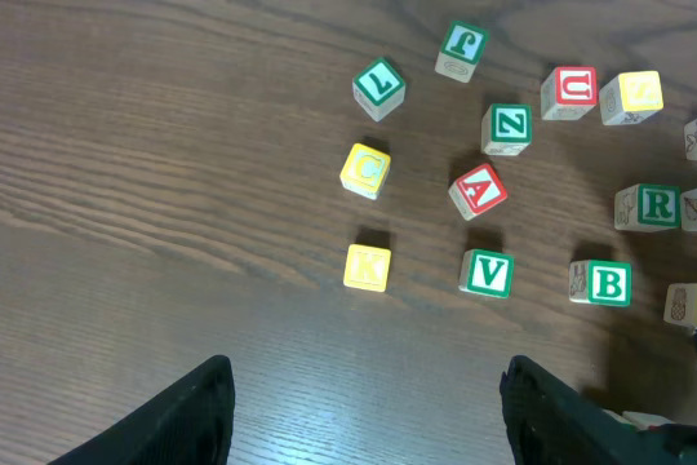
When the small wooden cube @ <633, 92> and the red-lettered cube @ <478, 191> are compared, the object farther from the robot's fingertips is the small wooden cube.
Moving the yellow block @ <368, 258> over to the red-lettered cube @ <478, 191> requires a horizontal shift in the frame to the right.
In this picture, the yellow cube @ <365, 172> is positioned, with respect to the red-lettered cube @ <478, 191>, to the left.
The answer for where the small wooden cube @ <633, 92> is vertically in the image relative to the yellow cube @ <365, 172> is up.
